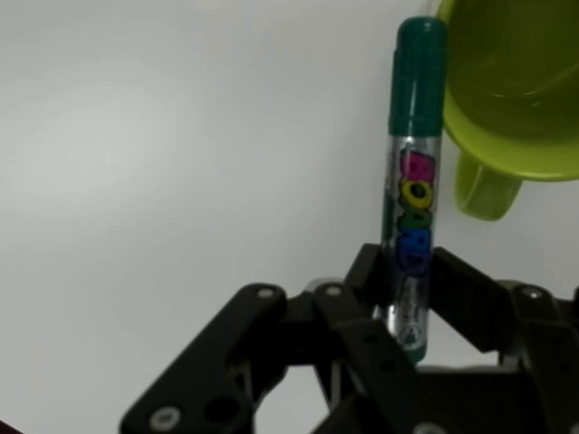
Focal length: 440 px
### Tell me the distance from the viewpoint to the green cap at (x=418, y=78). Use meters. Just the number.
0.136

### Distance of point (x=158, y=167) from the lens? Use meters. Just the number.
0.305

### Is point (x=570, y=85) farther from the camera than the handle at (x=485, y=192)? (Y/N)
Y

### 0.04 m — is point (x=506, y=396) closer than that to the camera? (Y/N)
N

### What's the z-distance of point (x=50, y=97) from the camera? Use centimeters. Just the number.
29.7

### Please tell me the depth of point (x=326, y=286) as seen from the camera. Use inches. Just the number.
5.0

